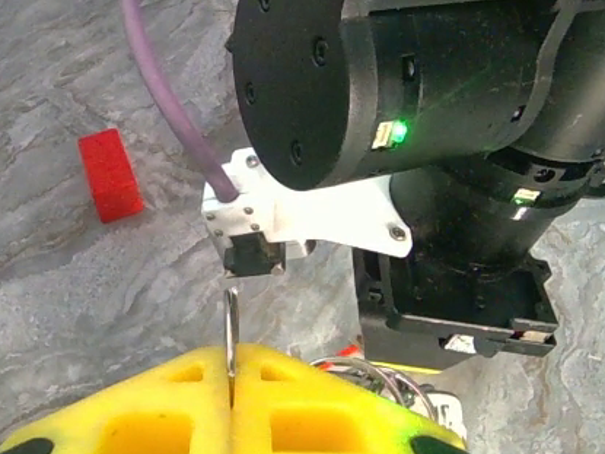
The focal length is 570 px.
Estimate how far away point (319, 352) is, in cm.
30.2
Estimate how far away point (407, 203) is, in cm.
21.0
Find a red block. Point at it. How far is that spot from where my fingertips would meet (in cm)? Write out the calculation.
Where the fingertips would meet: at (228, 379), depth ≈ 9.3 cm
Red block: at (114, 186), depth ≈ 36.8 cm
Forward = object depth - fingertip depth = 36.8 - 9.3 = 27.5 cm
Right of the fingertips ≈ -6.9 cm
Down from the fingertips ≈ -2.1 cm
Total distance = sqrt(forward^2 + right^2 + down^2) = sqrt(27.5^2 + (-6.9)^2 + (-2.1)^2) = 28.4 cm
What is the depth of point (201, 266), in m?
0.35
